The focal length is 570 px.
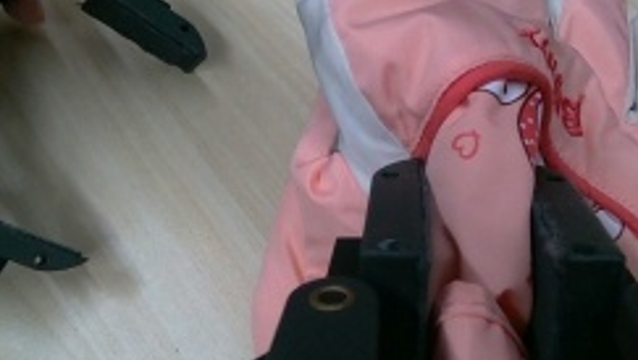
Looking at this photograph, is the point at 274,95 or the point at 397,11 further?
the point at 274,95

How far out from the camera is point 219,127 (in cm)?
21.3

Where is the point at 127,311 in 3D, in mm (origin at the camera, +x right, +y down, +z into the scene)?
(-59, 41, 193)

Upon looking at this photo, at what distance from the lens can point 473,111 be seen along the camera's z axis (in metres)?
0.093

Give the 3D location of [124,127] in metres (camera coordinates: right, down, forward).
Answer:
(-0.070, -0.019, 0.222)

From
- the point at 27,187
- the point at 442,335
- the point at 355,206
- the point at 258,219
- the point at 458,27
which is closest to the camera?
the point at 442,335

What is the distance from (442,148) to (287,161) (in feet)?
0.366

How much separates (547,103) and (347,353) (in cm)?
6.2

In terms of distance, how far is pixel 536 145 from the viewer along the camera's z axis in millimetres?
96

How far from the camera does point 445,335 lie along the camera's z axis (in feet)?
0.254

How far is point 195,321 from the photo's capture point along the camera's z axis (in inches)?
7.34

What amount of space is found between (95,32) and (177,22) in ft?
0.179

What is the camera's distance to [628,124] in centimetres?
11.5

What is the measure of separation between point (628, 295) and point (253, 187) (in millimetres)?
148

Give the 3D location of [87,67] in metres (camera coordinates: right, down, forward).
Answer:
(-0.088, -0.044, 0.237)

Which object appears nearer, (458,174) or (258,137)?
(458,174)

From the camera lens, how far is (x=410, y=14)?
10.5 centimetres

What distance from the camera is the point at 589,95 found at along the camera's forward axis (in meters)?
0.115

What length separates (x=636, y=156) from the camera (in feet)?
0.354

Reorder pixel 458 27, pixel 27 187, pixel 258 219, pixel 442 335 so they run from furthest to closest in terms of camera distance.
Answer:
pixel 27 187 → pixel 258 219 → pixel 458 27 → pixel 442 335

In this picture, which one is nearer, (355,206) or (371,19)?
(371,19)

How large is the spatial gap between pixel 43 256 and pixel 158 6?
88 mm

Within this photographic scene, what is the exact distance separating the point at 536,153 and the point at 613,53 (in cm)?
4.4
